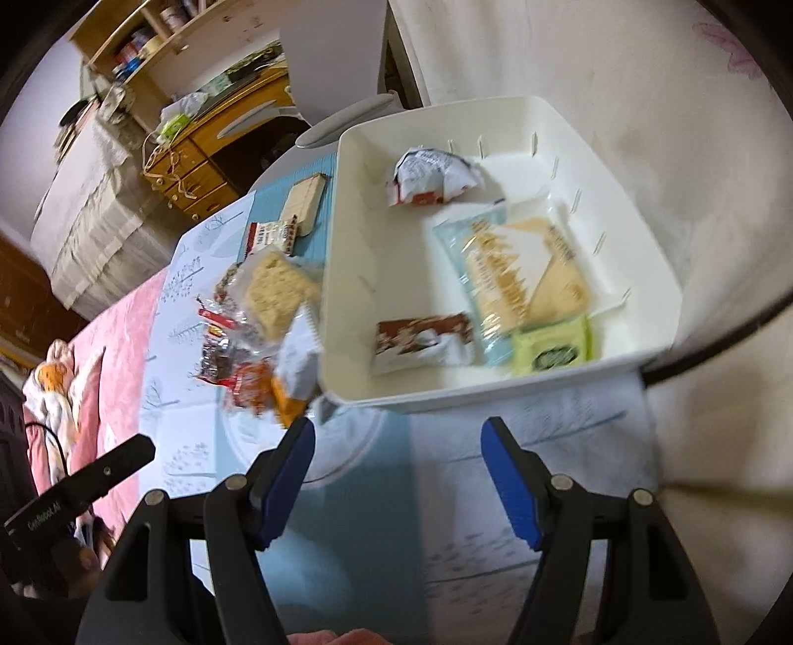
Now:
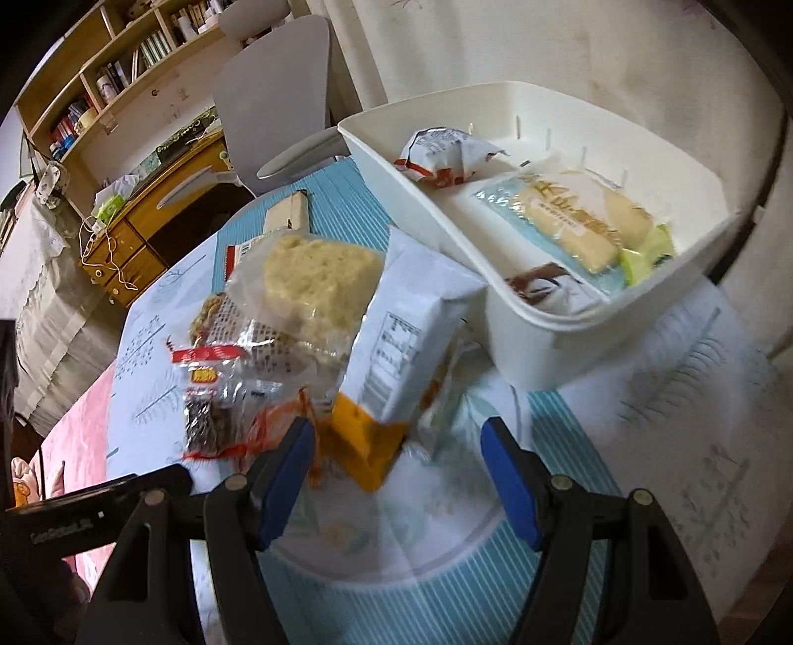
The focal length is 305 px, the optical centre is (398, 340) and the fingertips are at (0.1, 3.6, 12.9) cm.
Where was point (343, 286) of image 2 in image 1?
[282, 315]
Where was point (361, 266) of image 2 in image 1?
[298, 301]
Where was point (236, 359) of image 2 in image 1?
[233, 328]
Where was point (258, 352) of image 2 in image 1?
[245, 328]
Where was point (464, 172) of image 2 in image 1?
[444, 196]
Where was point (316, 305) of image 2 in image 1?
[266, 323]
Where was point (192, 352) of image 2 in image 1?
[209, 314]
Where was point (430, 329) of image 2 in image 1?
[307, 363]
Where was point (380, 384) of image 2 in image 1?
[288, 378]
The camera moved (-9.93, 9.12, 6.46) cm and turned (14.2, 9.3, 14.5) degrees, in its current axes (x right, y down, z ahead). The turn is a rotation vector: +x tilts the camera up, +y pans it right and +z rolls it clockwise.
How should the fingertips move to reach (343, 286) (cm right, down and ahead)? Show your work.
In image 1: (282, 315)
Lens distortion: small
With the camera's turn undone = (282, 315) rotated by (-14.2, -9.3, -14.5) degrees = (225, 432)
Parallax in y = 432 - 286 = 146 px
Pixels from centre = 432 - 340 = 92 px
Depth = (focal length * move down - pixels from centre * move ahead) / parallax = (305 * 9.12 - 92 * 6.46) / 146 = (2781.6 - 594.32) / 146 = 2187.28 / 146 = 15.0 cm
Right of the camera = (x - centre x) * depth / focal length = (343 - 398) * 15.0 / 305 = -2.7 cm
Down from the camera = (y - centre y) * depth / focal length = (286 - 340) * 15.0 / 305 = -2.7 cm
Offset = (right, down, depth) - fingertips = (-2.7, -2.7, 15.0) - (0.1, 3.6, 12.9) = (-2.8, -6.3, 2.1) cm
Between the fingers? no
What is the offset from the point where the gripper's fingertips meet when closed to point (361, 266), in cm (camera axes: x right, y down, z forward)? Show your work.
In image 1: (298, 301)
Lens distortion: small
With the camera's turn undone = (298, 301) rotated by (-14.2, -9.3, -14.5) degrees = (241, 411)
Parallax in y = 411 - 266 = 145 px
Pixels from centre = 411 - 340 = 71 px
Depth = (focal length * move down - pixels from centre * move ahead) / parallax = (305 * 9.12 - 71 * 6.46) / 145 = (2781.6 - 458.66) / 145 = 2322.94 / 145 = 16.0 cm
Right of the camera = (x - centre x) * depth / focal length = (361 - 398) * 16.0 / 305 = -1.9 cm
Down from the camera = (y - centre y) * depth / focal length = (266 - 340) * 16.0 / 305 = -3.9 cm
Offset = (right, down, depth) - fingertips = (-1.9, -3.9, 16.0) - (0.1, 3.6, 12.9) = (-2.0, -7.5, 3.1) cm
Between the fingers? no
